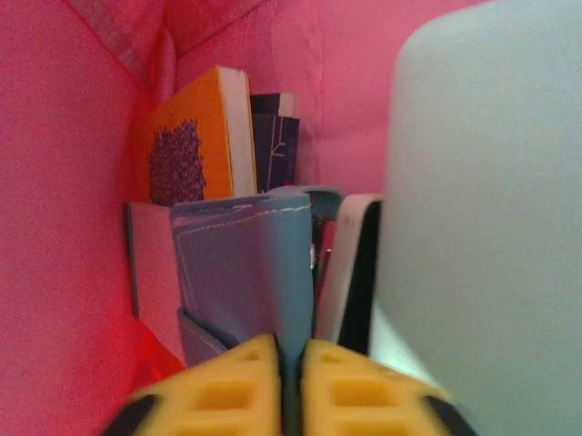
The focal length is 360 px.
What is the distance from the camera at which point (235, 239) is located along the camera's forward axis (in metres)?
0.097

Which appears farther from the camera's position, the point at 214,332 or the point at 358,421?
the point at 214,332

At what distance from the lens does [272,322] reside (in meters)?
0.090

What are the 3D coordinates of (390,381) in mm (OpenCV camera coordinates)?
(19, 30, 67)

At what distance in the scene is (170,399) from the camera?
0.062m

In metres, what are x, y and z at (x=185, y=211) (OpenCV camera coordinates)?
(-0.036, -0.004, 0.121)

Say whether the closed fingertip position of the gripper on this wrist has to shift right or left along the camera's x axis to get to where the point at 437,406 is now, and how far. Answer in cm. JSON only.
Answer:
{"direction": "right", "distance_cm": 2.4}

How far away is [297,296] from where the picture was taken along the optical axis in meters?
0.086

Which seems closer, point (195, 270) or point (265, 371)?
point (265, 371)

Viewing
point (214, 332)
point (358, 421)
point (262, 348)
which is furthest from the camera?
point (214, 332)

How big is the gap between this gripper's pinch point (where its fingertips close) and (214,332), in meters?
0.037

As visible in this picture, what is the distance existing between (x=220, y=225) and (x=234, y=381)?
0.044m

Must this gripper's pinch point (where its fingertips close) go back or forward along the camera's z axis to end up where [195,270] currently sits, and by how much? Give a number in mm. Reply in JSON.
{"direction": "forward", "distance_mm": 27}

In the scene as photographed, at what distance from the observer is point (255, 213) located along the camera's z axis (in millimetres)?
86

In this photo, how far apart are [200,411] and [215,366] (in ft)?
0.050

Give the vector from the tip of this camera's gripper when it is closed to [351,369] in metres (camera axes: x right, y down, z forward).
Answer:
(0.012, -0.005, -0.021)

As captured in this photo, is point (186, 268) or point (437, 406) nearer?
point (437, 406)

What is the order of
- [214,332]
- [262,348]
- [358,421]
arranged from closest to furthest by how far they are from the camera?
[358,421] → [262,348] → [214,332]

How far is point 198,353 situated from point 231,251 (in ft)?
0.159

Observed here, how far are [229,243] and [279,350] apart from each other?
0.032m

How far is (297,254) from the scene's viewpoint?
8.5cm

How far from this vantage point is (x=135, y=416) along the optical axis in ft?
0.187

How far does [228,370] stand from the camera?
0.238ft

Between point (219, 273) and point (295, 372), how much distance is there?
1.56 inches

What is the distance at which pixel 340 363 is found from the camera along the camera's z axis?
7.5 cm

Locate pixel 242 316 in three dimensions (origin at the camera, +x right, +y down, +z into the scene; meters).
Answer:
(-0.014, 0.027, 0.103)
